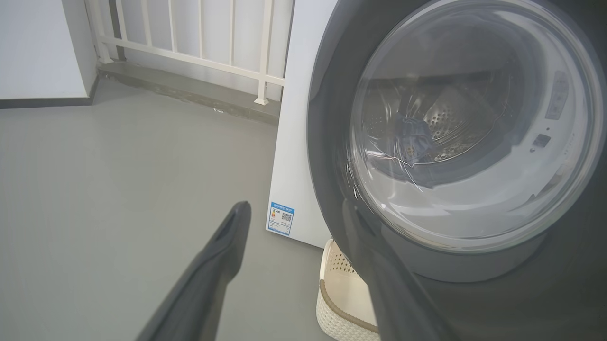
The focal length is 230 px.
<question>The white railing located at (201, 61) and pixel (434, 78): distance? In cm, please.</question>
<answer>approx. 119.3 cm</answer>
<question>Pixel (207, 37) and pixel (81, 152): distance? In cm, please.</question>
<answer>approx. 77.0 cm</answer>
<question>Pixel (555, 120) and pixel (97, 72): distance? In cm, please.</question>
<answer>approx. 193.3 cm</answer>
<question>Pixel (107, 99) and pixel (206, 65): distance? In cm, please.</question>
<answer>approx. 60.4 cm</answer>
<question>is the camera less than 300 cm away from the white railing located at (201, 61)</question>
<answer>yep</answer>
<question>Camera distance of pixel (107, 99)? In cm, please.</question>
<answer>approx. 125.8 cm</answer>
<question>Pixel (97, 72) closer than 60 cm to the lens?</question>
<answer>nope</answer>
